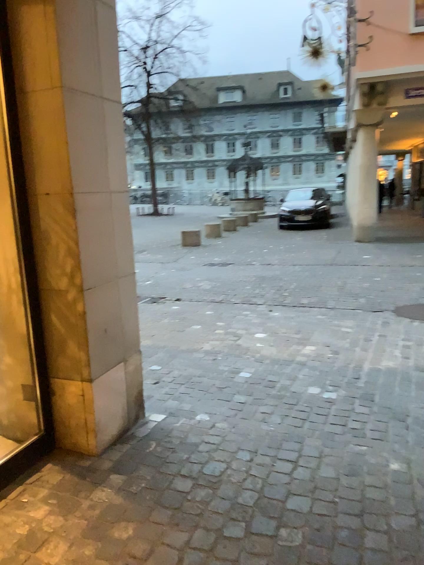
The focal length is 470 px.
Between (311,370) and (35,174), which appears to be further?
(311,370)

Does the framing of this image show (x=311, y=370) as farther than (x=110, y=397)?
Yes

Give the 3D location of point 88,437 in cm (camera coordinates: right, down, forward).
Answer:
(-60, 79, 230)

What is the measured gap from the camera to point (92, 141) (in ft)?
7.29

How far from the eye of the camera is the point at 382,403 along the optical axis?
2.88 metres

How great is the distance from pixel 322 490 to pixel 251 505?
325 millimetres

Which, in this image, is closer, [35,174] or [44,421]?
[35,174]

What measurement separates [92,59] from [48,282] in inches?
41.9

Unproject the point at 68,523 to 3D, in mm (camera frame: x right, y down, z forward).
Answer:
(-563, 975, 1849)

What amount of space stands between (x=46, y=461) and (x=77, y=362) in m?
0.51

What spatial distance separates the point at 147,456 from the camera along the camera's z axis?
7.54ft

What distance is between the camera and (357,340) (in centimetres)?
414

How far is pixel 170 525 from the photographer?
1811mm

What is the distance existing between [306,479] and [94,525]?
0.92 meters

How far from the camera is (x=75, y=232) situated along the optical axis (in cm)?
216

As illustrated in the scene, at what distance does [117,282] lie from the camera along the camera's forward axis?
8.05 feet

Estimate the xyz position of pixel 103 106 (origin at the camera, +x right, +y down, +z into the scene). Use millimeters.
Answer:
(-515, -818, 2248)

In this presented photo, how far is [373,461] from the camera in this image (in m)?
2.24

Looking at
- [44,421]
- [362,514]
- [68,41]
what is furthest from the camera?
[44,421]

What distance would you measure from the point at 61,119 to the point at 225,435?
1.77m

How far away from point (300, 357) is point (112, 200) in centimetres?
210

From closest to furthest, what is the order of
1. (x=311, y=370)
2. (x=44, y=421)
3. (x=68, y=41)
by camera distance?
1. (x=68, y=41)
2. (x=44, y=421)
3. (x=311, y=370)

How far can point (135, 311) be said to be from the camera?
2.67 metres
